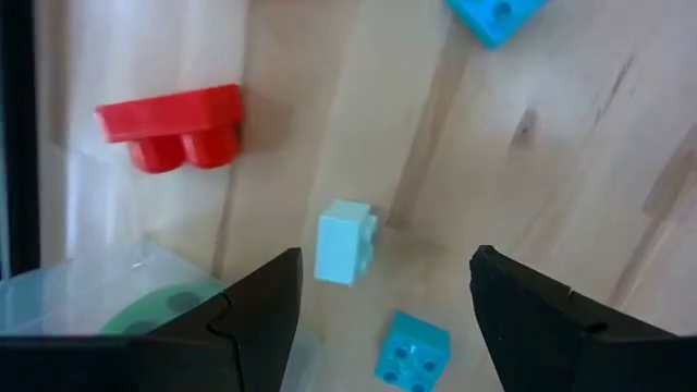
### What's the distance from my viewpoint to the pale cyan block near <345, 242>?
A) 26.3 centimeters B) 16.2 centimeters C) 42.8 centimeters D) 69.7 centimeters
B

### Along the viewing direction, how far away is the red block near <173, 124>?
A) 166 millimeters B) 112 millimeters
A

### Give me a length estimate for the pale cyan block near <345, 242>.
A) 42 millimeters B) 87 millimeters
A

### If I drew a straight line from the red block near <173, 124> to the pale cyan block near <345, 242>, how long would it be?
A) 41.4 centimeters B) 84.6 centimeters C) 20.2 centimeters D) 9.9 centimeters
D

